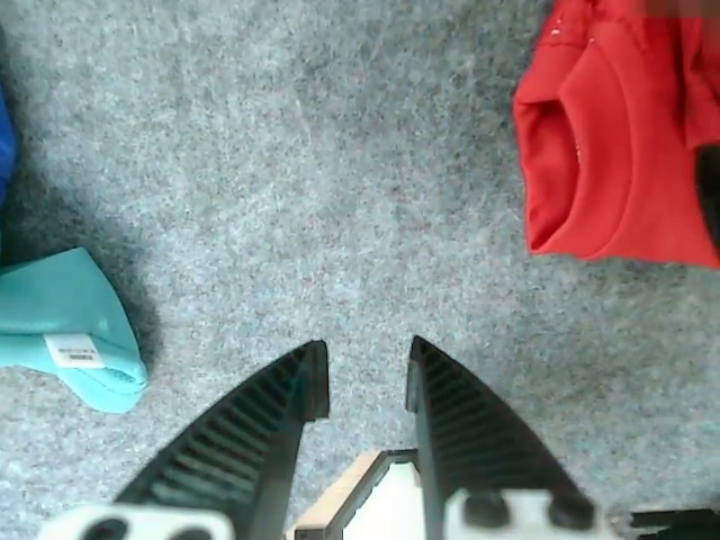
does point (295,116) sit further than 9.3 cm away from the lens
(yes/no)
yes
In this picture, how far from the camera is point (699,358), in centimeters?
20.6
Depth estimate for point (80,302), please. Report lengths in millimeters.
160
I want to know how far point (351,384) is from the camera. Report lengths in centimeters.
20.2
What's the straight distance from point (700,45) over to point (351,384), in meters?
0.157
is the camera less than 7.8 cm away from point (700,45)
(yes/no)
no
